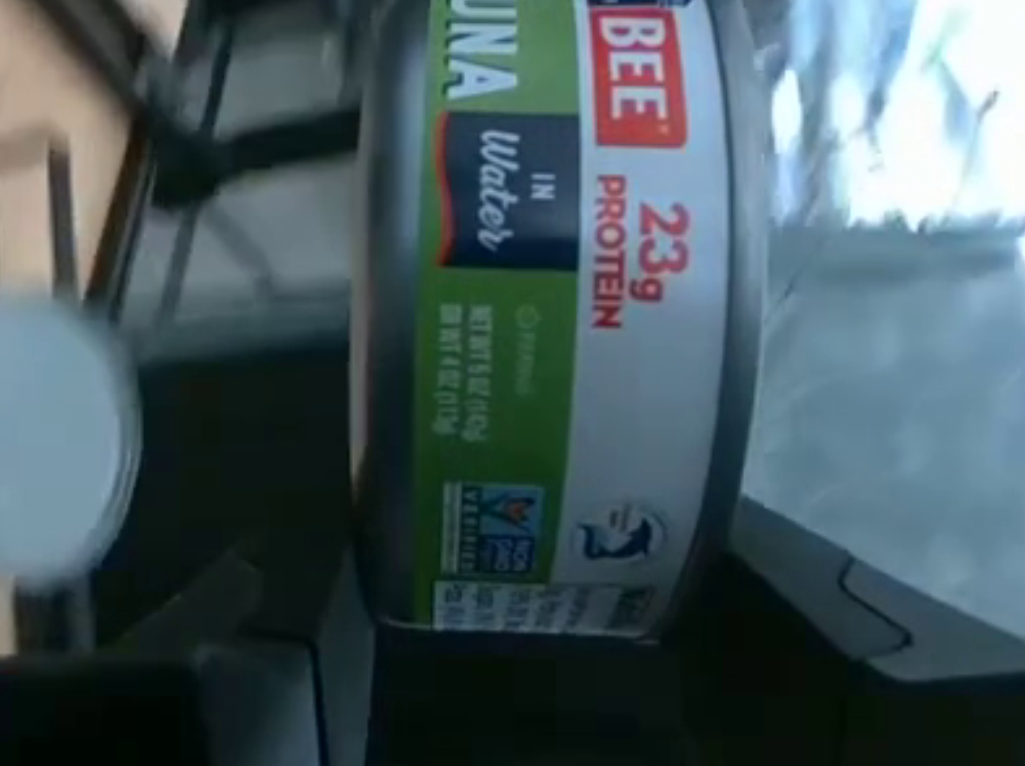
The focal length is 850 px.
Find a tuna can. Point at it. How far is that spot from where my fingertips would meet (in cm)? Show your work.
Where the fingertips would meet: pixel (520, 478), depth ≈ 10.9 cm
Tuna can: pixel (567, 144), depth ≈ 7.3 cm
Ahead = object depth - fingertip depth = 7.3 - 10.9 = -3.6 cm
Right of the fingertips ≈ 0.1 cm
Down from the fingertips ≈ -3.5 cm
Total distance = √(ahead² + right² + down²) = √((-3.6)² + 0.1² + (-3.5)²) = 5.0 cm
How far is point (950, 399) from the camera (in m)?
1.38
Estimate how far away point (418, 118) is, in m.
0.07
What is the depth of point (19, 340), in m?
0.22
